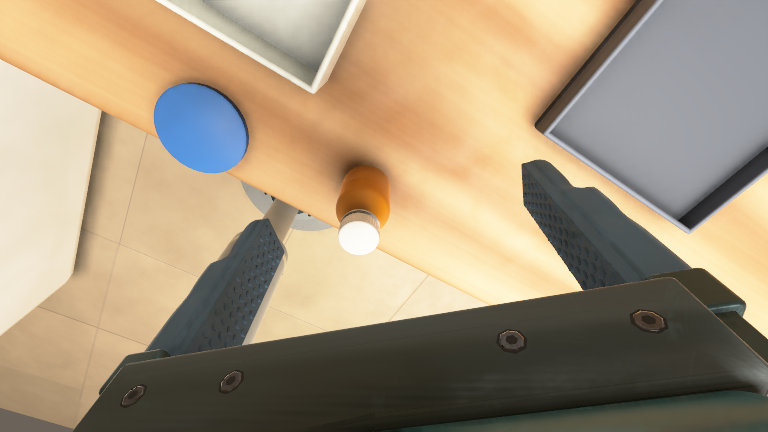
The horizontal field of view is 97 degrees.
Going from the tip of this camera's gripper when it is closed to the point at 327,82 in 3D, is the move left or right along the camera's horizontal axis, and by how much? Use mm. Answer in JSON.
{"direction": "left", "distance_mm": 35}

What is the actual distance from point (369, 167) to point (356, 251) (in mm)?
59

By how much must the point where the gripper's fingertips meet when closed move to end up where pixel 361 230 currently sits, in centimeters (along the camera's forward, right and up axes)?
(1.0, -1.5, -0.9)

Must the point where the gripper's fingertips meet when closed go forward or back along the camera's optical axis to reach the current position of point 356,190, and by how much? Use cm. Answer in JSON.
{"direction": "forward", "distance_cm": 2.7}

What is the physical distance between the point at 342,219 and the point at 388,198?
0.106 feet

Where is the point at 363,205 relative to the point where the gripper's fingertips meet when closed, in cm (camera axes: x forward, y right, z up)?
(2.4, -1.5, 0.3)

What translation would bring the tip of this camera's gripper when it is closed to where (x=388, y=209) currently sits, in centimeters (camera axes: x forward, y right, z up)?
(3.3, -0.2, 0.1)

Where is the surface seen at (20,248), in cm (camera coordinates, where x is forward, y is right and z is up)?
(90.5, -95.8, -8.6)

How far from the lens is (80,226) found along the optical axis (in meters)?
1.135

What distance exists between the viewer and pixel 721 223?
22.5 centimetres

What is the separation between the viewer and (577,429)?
4.3 cm

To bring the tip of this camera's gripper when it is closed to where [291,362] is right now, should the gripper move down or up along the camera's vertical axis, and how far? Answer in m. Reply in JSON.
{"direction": "down", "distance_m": 0.029}

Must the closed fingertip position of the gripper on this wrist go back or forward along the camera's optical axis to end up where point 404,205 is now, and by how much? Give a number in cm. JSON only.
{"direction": "forward", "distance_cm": 7.1}

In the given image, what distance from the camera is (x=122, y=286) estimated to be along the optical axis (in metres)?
1.311

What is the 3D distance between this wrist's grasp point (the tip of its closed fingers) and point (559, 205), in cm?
6.8

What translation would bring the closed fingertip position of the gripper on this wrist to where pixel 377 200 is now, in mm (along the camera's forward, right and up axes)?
(28, -8, 6)

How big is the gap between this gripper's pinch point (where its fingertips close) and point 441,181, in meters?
0.072

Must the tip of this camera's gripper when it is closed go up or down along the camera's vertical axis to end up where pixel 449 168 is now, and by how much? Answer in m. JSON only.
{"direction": "up", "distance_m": 0.027}

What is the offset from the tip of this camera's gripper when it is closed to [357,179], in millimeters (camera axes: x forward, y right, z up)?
(37, -19, 18)

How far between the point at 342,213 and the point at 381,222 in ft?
0.070
